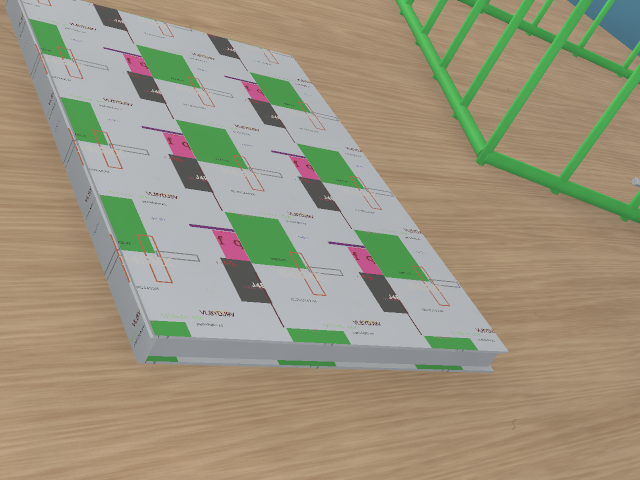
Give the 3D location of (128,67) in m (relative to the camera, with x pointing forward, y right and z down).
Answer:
(0.365, -0.074, -0.067)

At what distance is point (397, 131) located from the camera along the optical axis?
0.473 m

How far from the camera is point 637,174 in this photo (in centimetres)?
60.8

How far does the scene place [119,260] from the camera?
0.268 m

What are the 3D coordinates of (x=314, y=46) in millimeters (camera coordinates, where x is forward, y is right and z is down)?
(516, -3, -106)

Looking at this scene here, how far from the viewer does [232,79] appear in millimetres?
402

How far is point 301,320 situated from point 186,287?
37 millimetres

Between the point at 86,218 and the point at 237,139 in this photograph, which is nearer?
the point at 86,218

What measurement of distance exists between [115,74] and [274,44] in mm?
150

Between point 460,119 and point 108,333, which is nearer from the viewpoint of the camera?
point 108,333

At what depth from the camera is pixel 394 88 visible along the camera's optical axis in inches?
20.57

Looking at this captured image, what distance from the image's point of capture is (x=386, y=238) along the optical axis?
1.155 feet

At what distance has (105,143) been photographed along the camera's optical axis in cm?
31.3

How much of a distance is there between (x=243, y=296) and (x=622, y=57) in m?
0.710

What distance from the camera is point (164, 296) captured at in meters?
0.263

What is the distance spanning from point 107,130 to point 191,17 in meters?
0.164

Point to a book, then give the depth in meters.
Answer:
[236,204], 0.321 meters

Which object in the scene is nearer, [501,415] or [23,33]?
[501,415]
